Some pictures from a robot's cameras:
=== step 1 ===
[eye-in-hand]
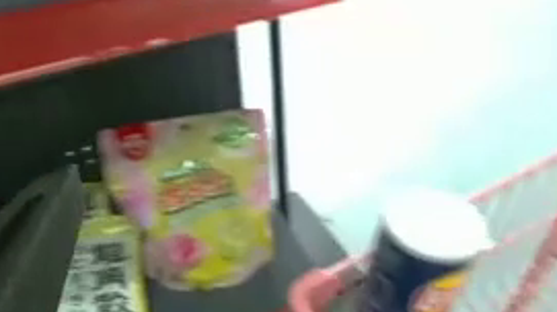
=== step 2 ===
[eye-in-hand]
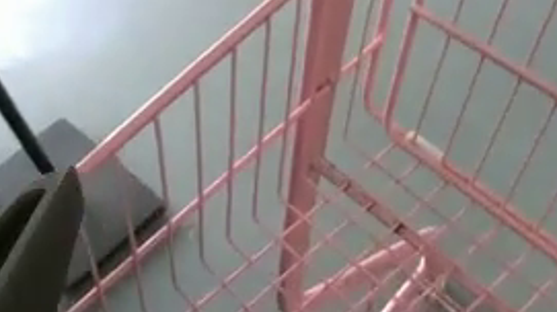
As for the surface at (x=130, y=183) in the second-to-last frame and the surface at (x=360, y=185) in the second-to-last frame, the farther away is the surface at (x=360, y=185) in the second-to-last frame.
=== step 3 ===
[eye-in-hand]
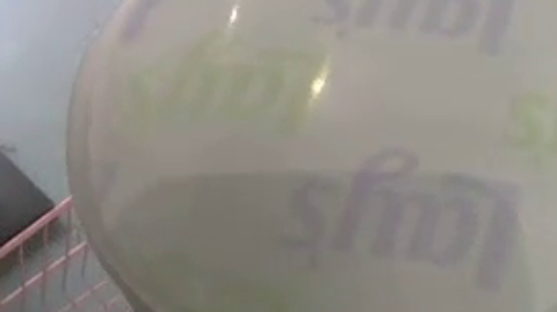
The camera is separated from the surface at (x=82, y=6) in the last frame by 1863mm.
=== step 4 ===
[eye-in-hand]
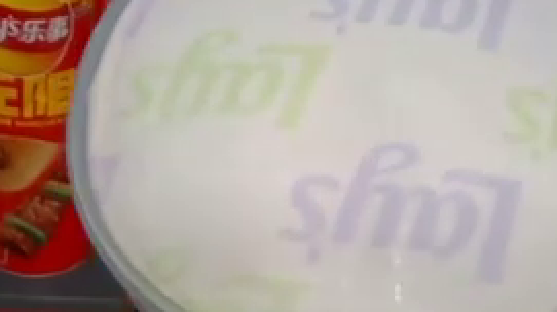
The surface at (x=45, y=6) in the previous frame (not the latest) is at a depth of 1837mm.
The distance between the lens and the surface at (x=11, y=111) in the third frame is 1608mm.
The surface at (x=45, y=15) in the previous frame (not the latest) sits 1821mm from the camera.
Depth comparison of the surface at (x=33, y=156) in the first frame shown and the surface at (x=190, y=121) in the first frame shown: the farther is the surface at (x=33, y=156) in the first frame shown.
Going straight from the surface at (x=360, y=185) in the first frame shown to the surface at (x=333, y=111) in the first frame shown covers 294mm.
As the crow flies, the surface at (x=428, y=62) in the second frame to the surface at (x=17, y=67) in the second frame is 849mm.
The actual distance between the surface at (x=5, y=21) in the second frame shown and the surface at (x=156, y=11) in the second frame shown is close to 341mm.
